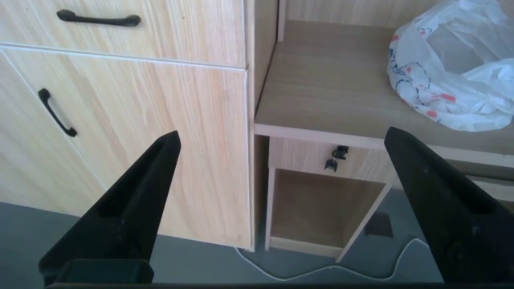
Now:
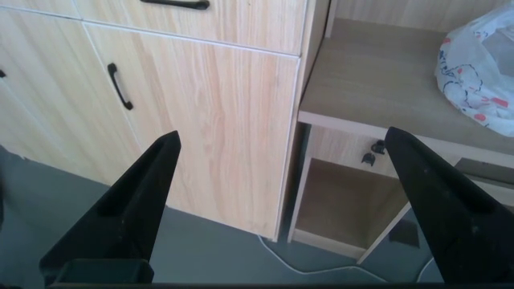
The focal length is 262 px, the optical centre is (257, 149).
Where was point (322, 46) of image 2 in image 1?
[275, 50]
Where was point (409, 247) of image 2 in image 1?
[384, 239]
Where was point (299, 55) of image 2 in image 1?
[245, 67]
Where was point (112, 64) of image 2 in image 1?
[44, 90]
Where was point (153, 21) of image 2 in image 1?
[81, 40]
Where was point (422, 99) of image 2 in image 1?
[377, 98]
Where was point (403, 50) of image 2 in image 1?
[356, 49]
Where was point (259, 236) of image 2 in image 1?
[235, 248]
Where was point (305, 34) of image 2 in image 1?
[248, 45]
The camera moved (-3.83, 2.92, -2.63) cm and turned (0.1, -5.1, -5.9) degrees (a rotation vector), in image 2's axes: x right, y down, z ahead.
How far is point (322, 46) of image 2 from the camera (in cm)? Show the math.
Match in image 1: (275, 50)
Lens distortion: small
Corrected for the turn = (275, 50) rotated by (-0.1, 5.1, 5.9) degrees = (309, 53)
Parallax in x = 309 - 322 = -13 px
Pixels from centre = 309 - 257 = 52 px
Depth = (focal length × move right - pixels from centre × move ahead) / parallax = (262 × (-3.83) - 52 × (-2.63)) / (-13) = (-1003.46 - (-136.76)) / (-13) = -866.7 / (-13) = 66.7 cm
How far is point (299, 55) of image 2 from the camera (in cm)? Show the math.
Match in image 1: (245, 67)
Lens distortion: small
Corrected for the turn = (245, 67) rotated by (-0.1, 5.1, 5.9) degrees = (277, 68)
Parallax in x = 277 - 299 = -22 px
Pixels from centre = 277 - 257 = 20 px
Depth = (focal length × move right - pixels from centre × move ahead) / parallax = (262 × (-3.83) - 20 × (-2.63)) / (-22) = (-1003.46 - (-52.6)) / (-22) = -950.86 / (-22) = 43.2 cm
